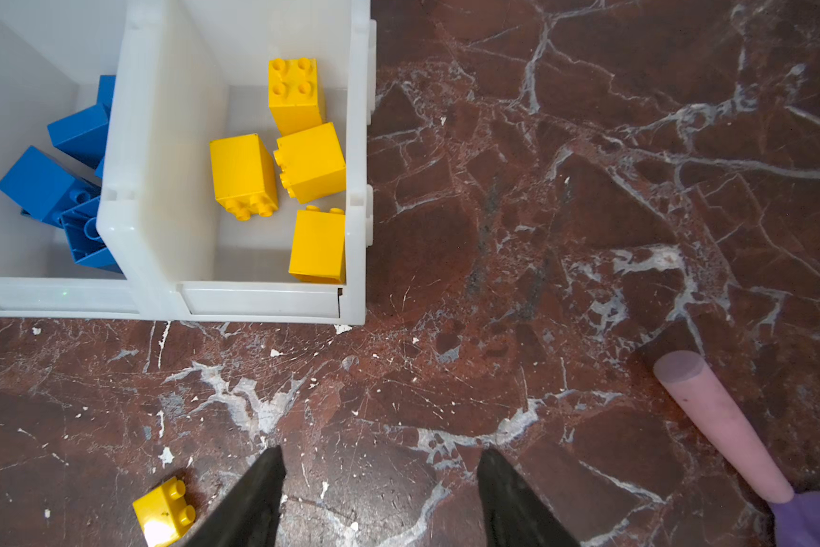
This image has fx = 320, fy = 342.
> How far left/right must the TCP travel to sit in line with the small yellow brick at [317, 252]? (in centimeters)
From here, 3.5 centimeters left.
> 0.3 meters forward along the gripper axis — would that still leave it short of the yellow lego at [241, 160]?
Nope
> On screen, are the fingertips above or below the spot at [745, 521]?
The fingertips appear above the spot at [745, 521] in the photo.
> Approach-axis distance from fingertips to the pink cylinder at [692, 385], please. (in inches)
3.1 inches forward.
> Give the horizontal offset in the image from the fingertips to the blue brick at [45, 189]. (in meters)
Approximately 0.202 meters left.
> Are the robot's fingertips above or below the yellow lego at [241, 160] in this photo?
In the photo, the robot's fingertips are below the yellow lego at [241, 160].
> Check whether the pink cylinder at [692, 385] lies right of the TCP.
Yep
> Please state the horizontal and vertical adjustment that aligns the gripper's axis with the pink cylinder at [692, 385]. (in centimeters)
Go 18.8 centimeters right and 4.9 centimeters down.
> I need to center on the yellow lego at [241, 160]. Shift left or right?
Left, that's it.
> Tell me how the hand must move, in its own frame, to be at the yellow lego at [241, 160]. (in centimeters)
It's 8.4 centimeters left, 5.8 centimeters up and 15.6 centimeters forward in the gripper's frame.
